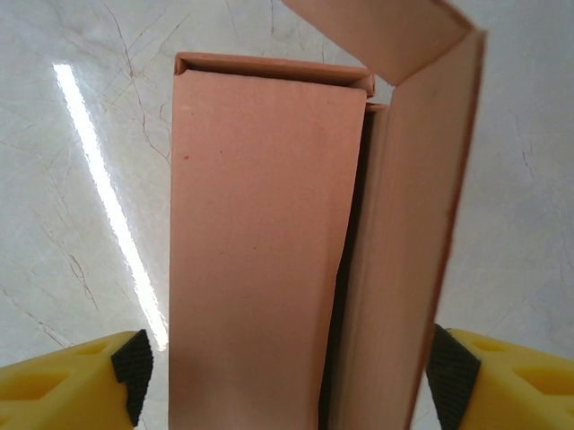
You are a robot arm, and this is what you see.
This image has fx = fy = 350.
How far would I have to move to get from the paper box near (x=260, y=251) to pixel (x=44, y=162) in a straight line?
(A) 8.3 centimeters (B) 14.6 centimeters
(B) 14.6 centimeters
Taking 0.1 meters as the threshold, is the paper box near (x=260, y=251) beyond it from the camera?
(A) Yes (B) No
(B) No
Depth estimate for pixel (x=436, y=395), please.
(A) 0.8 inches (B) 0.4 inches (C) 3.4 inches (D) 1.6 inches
(C) 3.4 inches
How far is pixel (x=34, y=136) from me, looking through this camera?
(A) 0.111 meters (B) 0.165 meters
(B) 0.165 meters
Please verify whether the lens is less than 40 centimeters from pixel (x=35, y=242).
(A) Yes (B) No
(A) Yes
